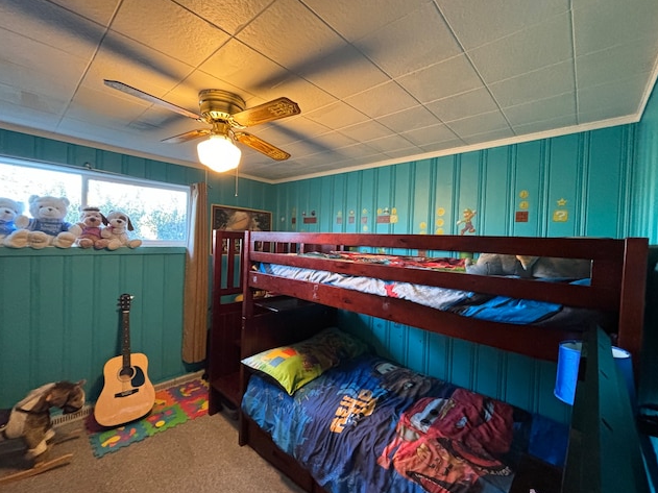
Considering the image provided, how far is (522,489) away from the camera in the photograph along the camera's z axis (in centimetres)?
94

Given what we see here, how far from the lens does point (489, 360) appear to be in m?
2.19

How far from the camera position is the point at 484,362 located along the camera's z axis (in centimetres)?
222

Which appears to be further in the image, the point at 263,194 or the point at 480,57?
the point at 263,194

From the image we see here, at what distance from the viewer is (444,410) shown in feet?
6.03

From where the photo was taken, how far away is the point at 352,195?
3190mm

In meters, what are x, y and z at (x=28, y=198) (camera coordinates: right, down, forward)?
(-2.49, -0.40, 2.33)

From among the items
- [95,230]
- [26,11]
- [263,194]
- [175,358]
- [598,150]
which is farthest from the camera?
[263,194]

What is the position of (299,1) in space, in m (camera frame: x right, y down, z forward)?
(-0.10, -0.87, 1.00)

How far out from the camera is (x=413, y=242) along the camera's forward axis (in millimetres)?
1368

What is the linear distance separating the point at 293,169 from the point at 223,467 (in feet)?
9.39

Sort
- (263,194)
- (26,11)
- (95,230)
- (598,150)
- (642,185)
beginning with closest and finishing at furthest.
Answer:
(26,11), (642,185), (598,150), (95,230), (263,194)

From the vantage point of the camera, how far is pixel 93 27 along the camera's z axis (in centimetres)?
114

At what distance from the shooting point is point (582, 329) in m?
1.00

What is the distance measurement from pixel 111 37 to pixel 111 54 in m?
0.15

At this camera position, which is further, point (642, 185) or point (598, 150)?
point (598, 150)

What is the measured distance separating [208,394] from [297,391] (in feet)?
4.31

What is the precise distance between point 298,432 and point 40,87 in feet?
8.42

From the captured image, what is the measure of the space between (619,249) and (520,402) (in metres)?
1.68

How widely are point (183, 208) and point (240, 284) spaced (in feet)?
3.60

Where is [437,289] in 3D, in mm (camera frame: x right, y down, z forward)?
(500, 197, 1296)

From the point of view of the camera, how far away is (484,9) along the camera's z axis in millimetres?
1002

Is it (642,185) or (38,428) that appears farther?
(38,428)
